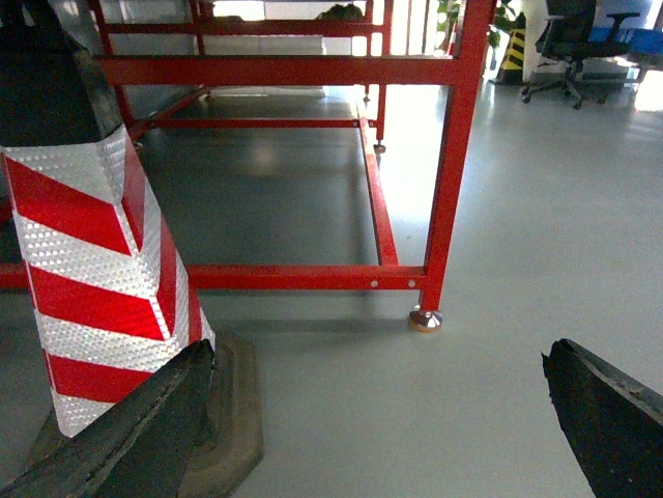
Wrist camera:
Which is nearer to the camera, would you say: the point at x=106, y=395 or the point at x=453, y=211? It's the point at x=106, y=395.
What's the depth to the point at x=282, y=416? It's 30 inches away.
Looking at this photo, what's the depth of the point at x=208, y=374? It's roughly 4 inches from the lens.
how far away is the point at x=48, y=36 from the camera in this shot The camera is 15 inches from the point at x=48, y=36.
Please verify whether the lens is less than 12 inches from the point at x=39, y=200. no
